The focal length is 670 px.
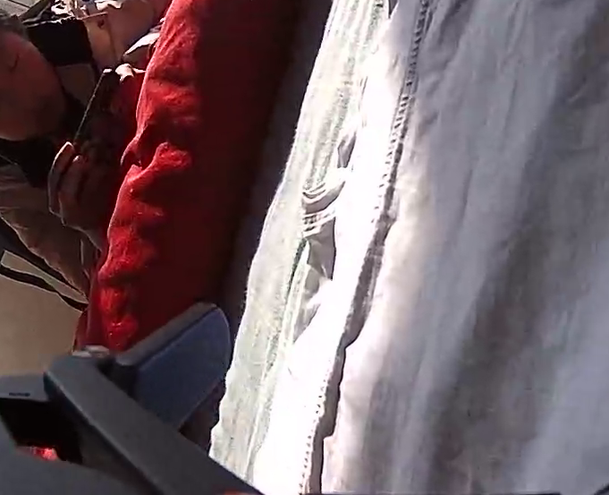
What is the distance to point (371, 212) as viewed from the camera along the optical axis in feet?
0.964

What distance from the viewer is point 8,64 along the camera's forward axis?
808 millimetres

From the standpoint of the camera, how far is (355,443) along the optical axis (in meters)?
0.240

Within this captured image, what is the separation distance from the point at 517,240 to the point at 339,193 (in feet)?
0.573

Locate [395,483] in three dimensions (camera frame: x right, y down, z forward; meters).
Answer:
(0.027, 0.077, 0.207)

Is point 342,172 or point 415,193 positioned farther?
point 342,172

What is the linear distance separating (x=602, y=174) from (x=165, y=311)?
1.520ft

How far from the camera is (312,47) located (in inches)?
19.61

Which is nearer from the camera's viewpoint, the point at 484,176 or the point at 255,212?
the point at 484,176

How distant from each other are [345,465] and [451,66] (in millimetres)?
157

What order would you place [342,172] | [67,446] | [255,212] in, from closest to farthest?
[67,446] < [342,172] < [255,212]

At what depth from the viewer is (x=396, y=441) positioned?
0.699 ft

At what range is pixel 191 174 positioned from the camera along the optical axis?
555 mm

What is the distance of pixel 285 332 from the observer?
0.396 metres

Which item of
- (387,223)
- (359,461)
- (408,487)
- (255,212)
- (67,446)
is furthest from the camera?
(255,212)

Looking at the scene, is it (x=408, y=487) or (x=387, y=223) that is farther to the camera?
(x=387, y=223)

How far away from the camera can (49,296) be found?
222.5 cm

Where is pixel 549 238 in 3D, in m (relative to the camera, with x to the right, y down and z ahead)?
(0.065, -0.002, 0.169)

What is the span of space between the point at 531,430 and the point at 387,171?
0.491ft

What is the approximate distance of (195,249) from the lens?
0.562 m

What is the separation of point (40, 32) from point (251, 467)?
2.350ft

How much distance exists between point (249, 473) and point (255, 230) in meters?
0.191

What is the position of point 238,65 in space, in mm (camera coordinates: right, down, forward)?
(-59, -151, 549)
